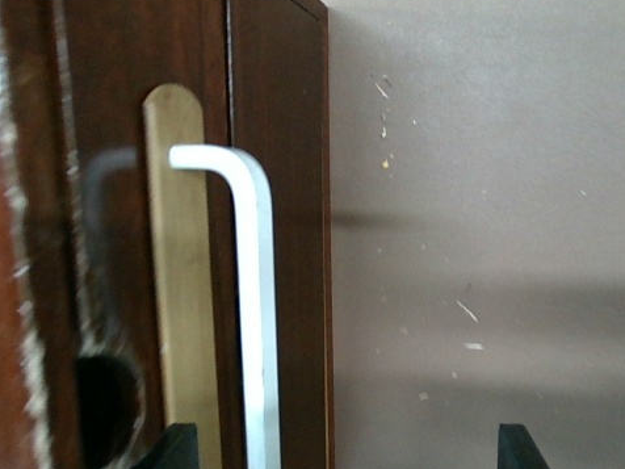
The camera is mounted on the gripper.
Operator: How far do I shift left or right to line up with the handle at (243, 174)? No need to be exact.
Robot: Left: 0.03 m.
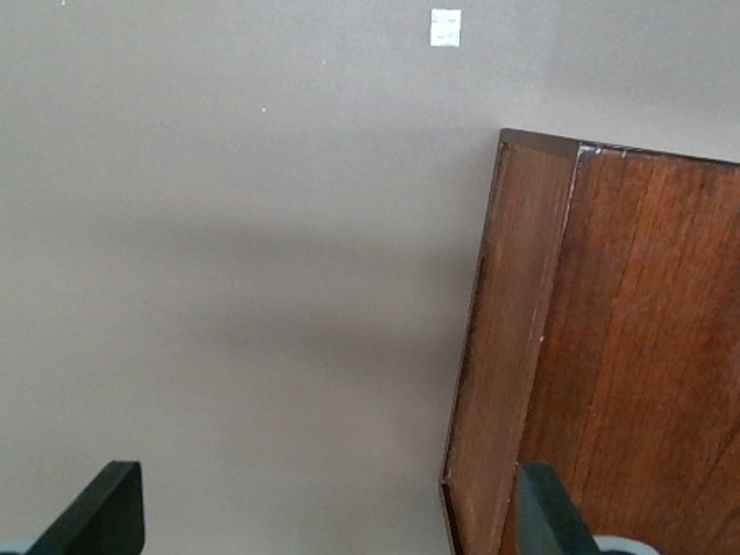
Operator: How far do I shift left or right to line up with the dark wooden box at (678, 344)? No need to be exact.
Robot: Right: 0.19 m.
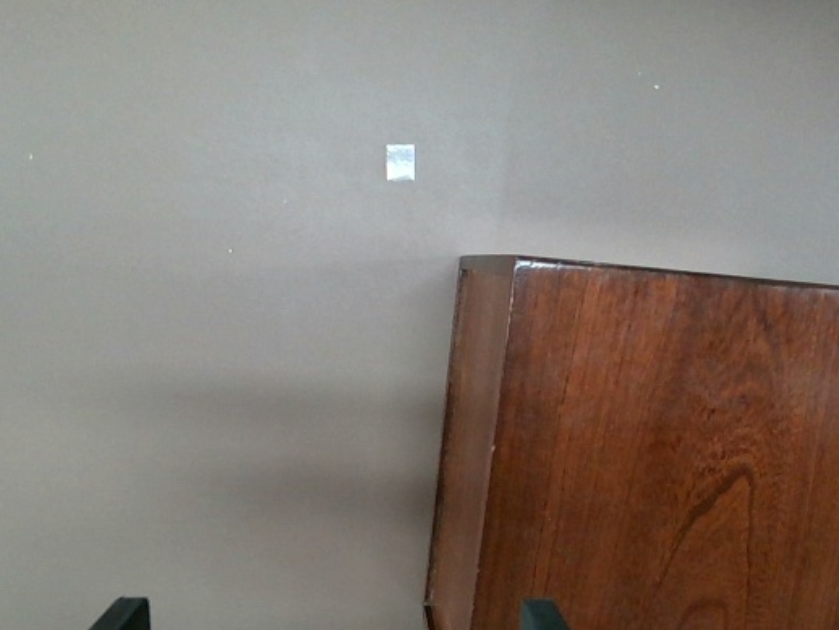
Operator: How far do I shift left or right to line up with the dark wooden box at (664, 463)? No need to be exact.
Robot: Right: 0.18 m.
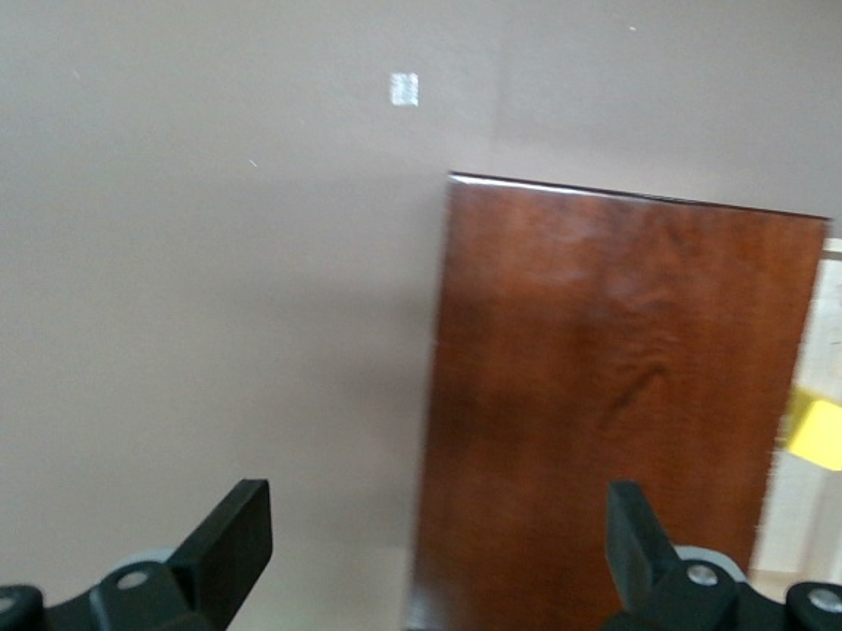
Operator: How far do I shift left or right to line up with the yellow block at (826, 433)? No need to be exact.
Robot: Right: 0.29 m.
